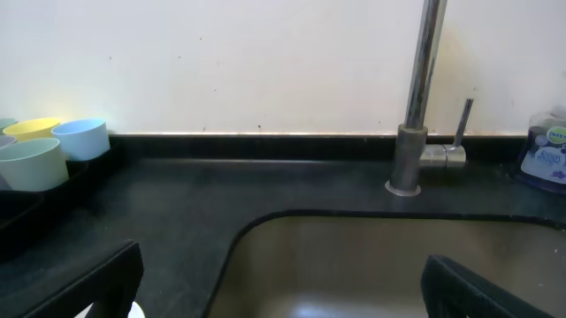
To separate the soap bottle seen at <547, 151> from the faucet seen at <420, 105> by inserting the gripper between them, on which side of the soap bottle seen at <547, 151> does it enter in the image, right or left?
Left.
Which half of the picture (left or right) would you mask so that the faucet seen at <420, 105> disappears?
Right.
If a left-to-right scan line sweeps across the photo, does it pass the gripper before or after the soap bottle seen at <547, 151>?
Before.
